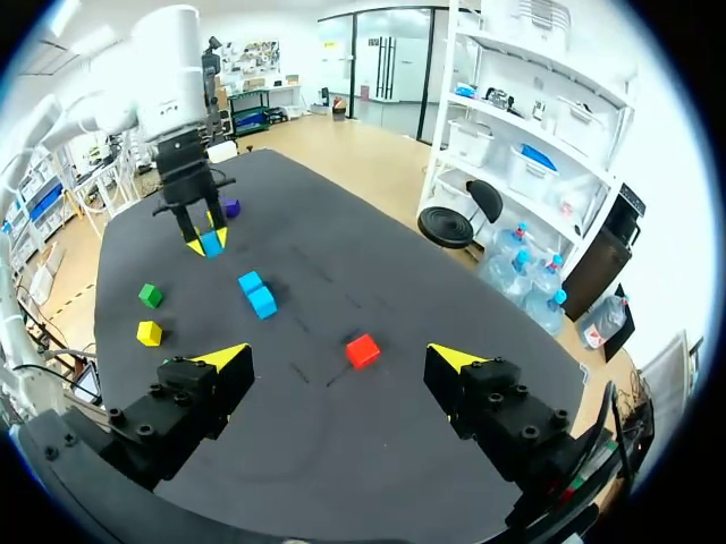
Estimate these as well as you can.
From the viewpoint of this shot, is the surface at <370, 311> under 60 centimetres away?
Yes.
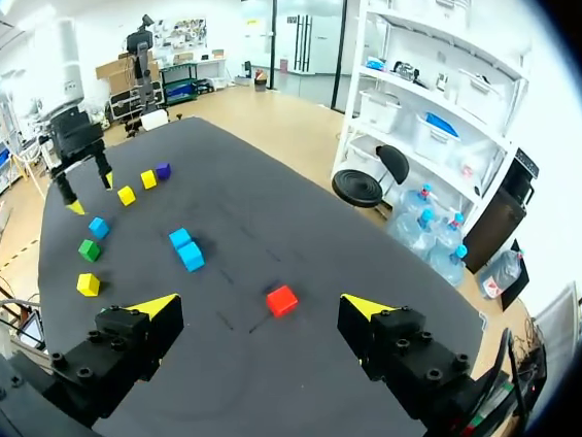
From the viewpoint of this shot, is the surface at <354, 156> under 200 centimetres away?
Yes.
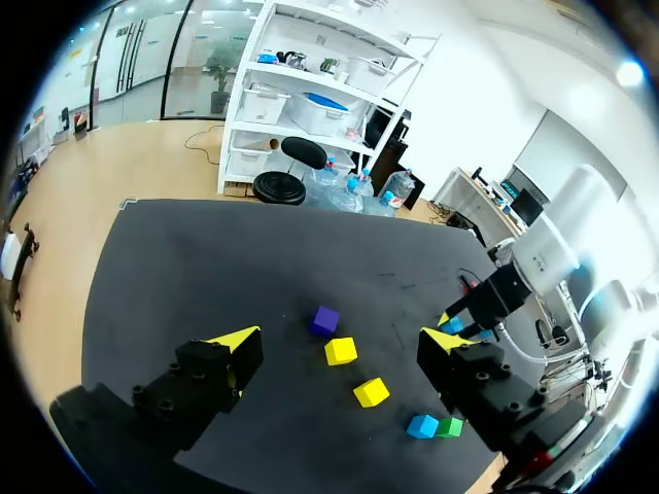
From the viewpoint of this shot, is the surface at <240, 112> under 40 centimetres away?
No.
